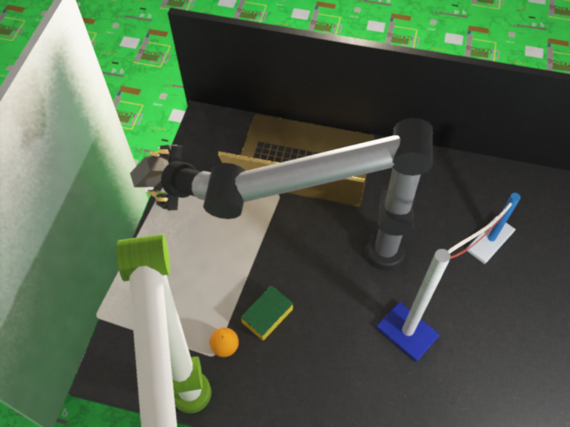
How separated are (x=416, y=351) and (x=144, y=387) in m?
0.695

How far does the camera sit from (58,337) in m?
1.846

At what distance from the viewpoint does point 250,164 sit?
1.432 m

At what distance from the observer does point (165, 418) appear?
86.5cm

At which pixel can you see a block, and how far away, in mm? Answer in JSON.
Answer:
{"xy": [148, 171], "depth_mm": 1296}

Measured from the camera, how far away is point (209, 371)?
136.8 centimetres

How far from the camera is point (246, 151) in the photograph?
1.652 m

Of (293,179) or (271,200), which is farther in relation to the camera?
(271,200)

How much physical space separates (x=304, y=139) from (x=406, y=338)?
1.945 feet

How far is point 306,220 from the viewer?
5.118ft

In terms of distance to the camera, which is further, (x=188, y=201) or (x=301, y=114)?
(x=301, y=114)

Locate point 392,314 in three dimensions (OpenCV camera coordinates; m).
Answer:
(0.244, 0.229, 1.415)

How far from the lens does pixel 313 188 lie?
1.504 meters

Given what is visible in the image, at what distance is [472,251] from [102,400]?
2.970 ft

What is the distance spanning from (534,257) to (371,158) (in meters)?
0.622

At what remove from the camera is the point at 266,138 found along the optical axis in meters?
1.675

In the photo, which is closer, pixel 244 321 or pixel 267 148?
pixel 244 321

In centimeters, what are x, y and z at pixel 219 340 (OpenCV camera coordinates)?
(-14.1, 27.2, 134.3)
